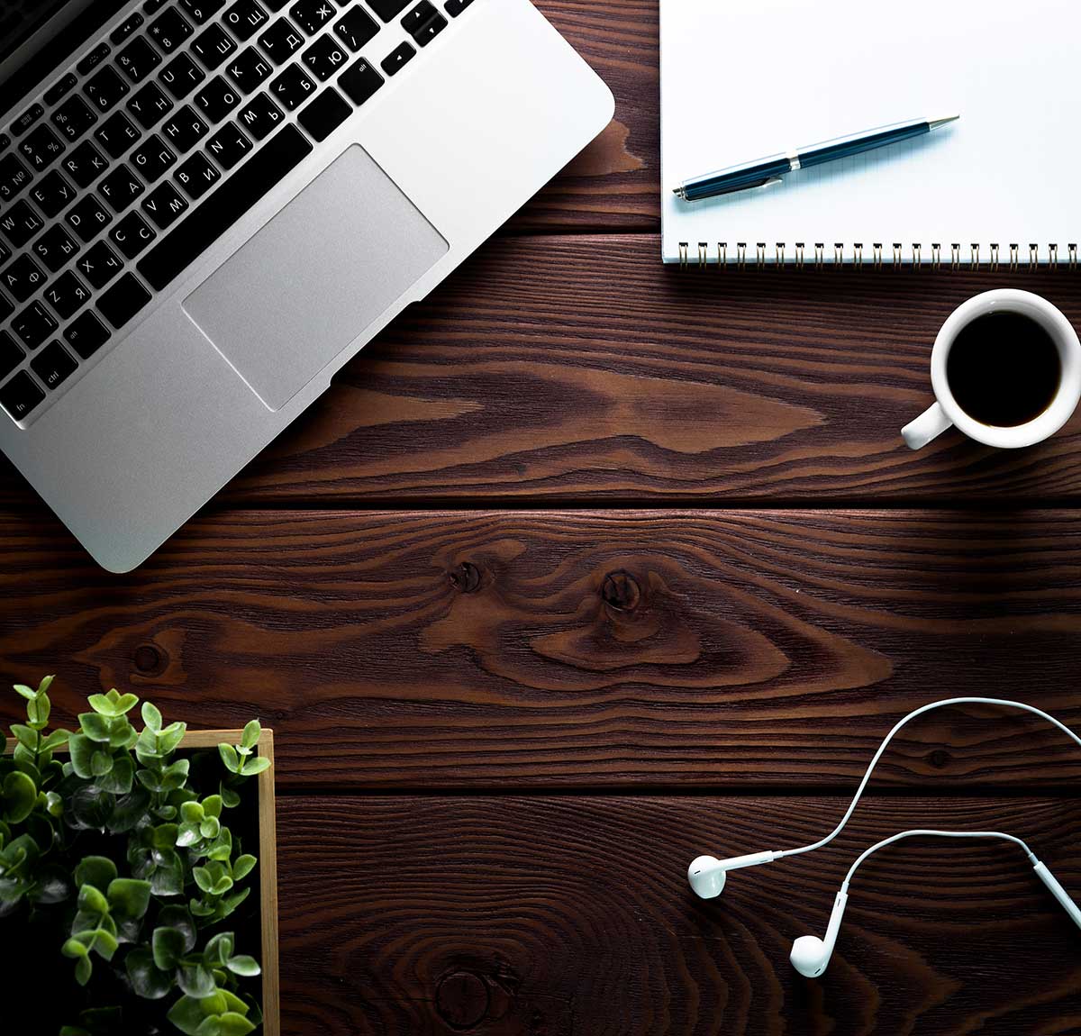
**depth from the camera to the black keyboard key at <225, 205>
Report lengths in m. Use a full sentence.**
From where the picture was taken, the black keyboard key at <225, 205> is about 0.683 meters away.

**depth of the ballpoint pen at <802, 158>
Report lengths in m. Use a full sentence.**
From where the picture was taken, the ballpoint pen at <802, 158> is about 0.691 meters away.

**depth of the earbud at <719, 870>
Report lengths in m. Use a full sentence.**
From where the picture was taken, the earbud at <719, 870> is about 0.684 meters away.

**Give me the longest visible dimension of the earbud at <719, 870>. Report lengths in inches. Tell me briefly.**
The estimated length of the earbud at <719, 870> is 1.6 inches.

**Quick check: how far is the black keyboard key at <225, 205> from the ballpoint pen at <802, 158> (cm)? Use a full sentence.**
The direct distance between the black keyboard key at <225, 205> and the ballpoint pen at <802, 158> works out to 25.9 centimeters.

